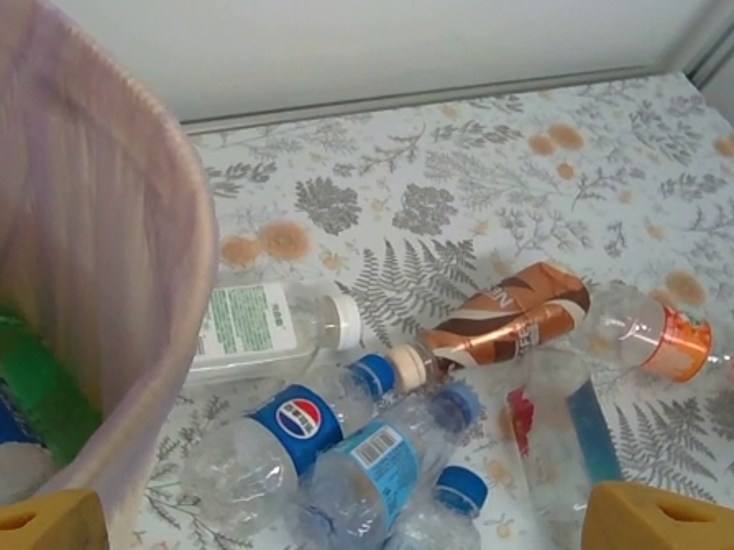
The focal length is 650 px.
Would the spot at (x=639, y=409) be more than 1 metre from the camera in this shot? (yes/no)
No
what's the real distance the bin at (x=148, y=210) to the Pepsi bottle at (x=281, y=434)
Roughly is fine.
0.23 metres
Tell me: the Pepsi bottle at (x=281, y=434) or the bin at (x=148, y=210), which is nearer the camera?
The bin
Is it the spot at (x=240, y=460) or the spot at (x=485, y=284) that's farther from the camera?
The spot at (x=485, y=284)
The spot at (x=388, y=511) or the spot at (x=281, y=204), which one's closer?
The spot at (x=388, y=511)
